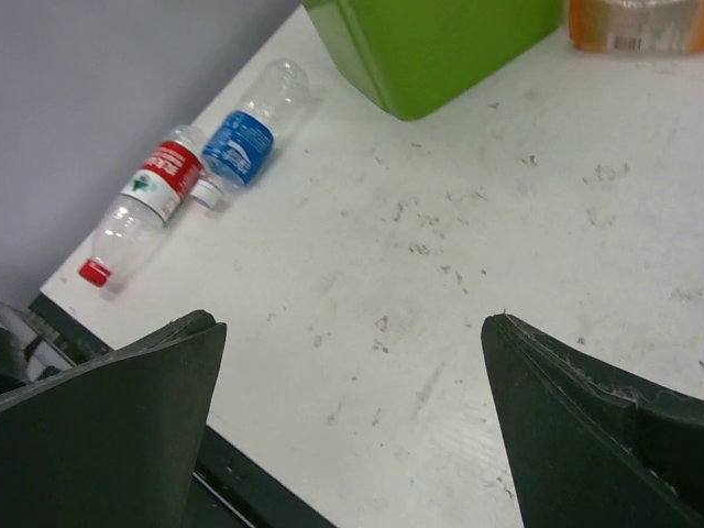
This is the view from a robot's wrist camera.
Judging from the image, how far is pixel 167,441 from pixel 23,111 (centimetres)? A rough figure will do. 65 centimetres
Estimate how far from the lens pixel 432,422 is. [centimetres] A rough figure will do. 34 centimetres
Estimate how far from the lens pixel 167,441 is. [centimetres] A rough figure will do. 11 centimetres
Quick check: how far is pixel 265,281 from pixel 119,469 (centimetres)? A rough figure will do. 40 centimetres
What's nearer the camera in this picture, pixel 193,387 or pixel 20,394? pixel 20,394
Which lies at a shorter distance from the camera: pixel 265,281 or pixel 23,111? pixel 265,281
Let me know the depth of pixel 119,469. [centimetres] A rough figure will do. 9 centimetres
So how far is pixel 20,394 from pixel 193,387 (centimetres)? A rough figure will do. 5 centimetres
